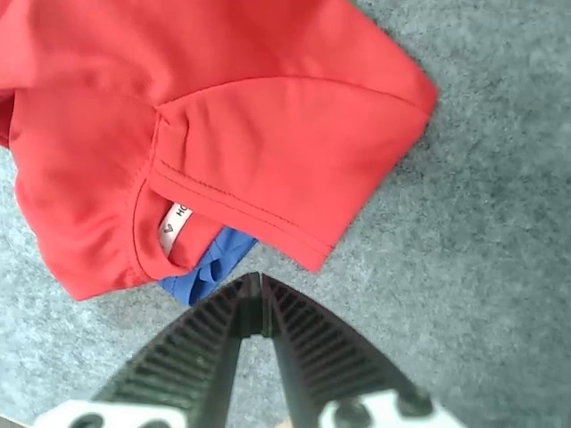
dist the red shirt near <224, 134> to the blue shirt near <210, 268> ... 0.078 meters.
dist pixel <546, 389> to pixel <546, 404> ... 0.008 meters.
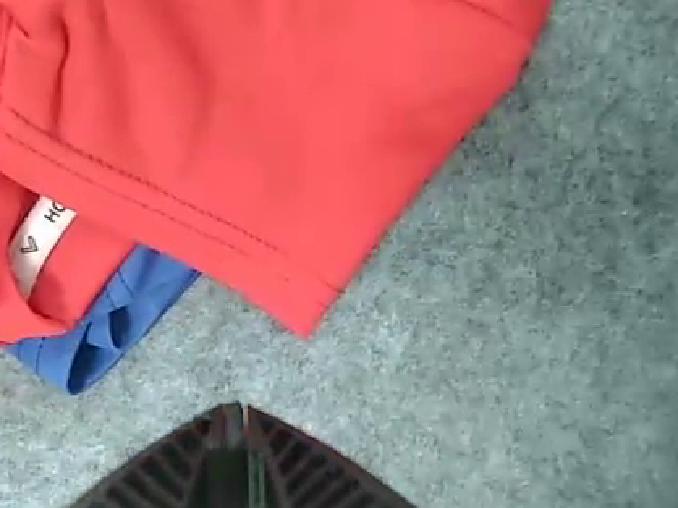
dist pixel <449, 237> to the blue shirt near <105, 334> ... 0.104 meters.
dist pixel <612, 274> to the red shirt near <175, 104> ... 0.132 meters.
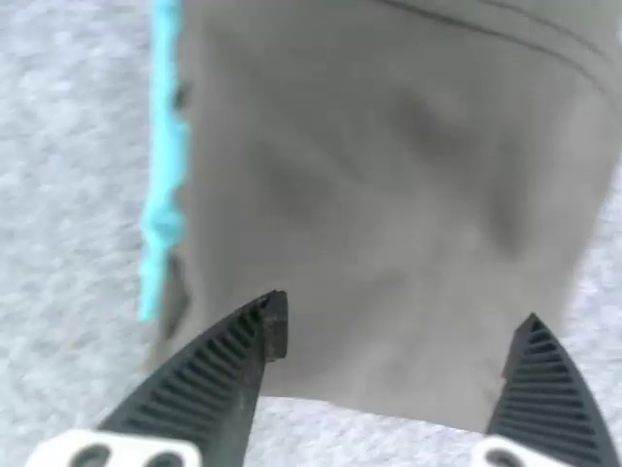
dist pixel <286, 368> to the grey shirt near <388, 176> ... 0.100 meters.
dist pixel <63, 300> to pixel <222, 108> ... 0.108 meters.
